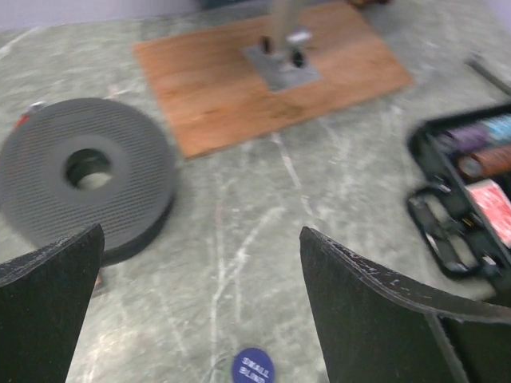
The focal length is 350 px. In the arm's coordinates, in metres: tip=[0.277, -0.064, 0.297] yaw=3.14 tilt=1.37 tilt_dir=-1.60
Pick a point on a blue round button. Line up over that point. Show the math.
Blue round button: at (253, 365)
Spot straight below the gripper: (175, 320)
Gap right in the picture ≈ 0.088 m
Gap up in the picture ≈ -0.046 m
Picture right, in the arm's axes = (cos(yaw), sin(yaw)) = (cos(3.14), sin(3.14)) = (-1.000, 0.002)
Picture up, in the arm's axes = (-sin(yaw), cos(yaw)) = (-0.002, -1.000)
Move = gap right × picture right + gap up × picture up = 0.088 × (-1.000, 0.002) + (-0.046) × (-0.002, -1.000) = (-0.088, 0.046) m
Target = tip + move = (0.277, -0.064) + (-0.088, 0.046) = (0.189, -0.018) m
Length of the move = √((-0.088)² + 0.046²) = 0.099 m
Lined up before the move (within 0.02 m)? 0.099 ≥ 0.02, so no
